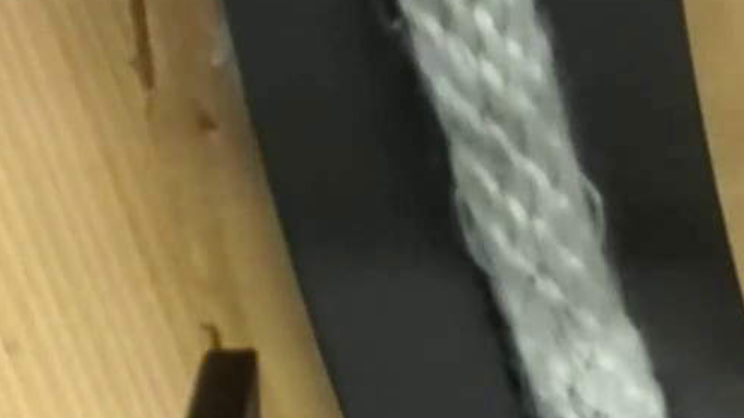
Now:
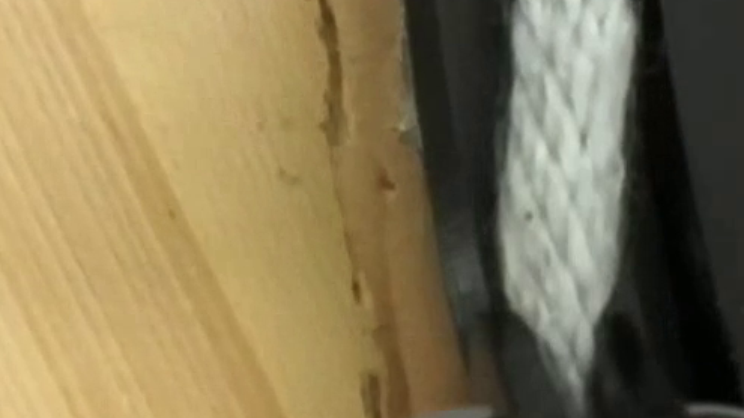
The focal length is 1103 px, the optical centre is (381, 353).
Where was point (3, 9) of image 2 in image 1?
out of view
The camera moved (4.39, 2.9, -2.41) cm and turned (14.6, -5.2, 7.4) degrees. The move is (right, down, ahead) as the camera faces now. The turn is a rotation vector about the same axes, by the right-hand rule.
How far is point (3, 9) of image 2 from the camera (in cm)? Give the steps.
Same point in image 1: out of view, so can't triangulate
Estimated depth ≈ 27.6 cm
